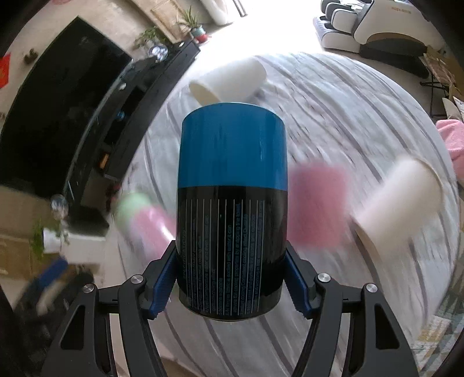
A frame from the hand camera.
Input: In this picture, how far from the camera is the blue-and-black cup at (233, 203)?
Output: 3.2 in
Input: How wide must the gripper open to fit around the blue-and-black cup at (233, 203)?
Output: 2.3 in
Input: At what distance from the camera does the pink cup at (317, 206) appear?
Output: 5.0 in
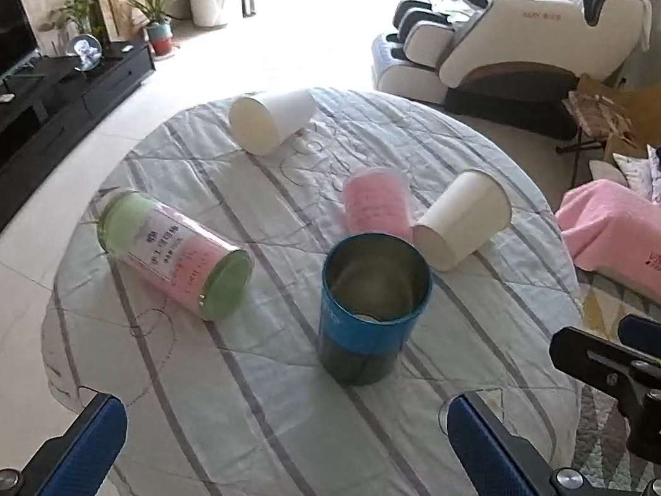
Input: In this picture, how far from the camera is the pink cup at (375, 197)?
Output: 12.7 in
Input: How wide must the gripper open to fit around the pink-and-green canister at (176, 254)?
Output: 2.4 in
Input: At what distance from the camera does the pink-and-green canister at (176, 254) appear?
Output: 11.2 in
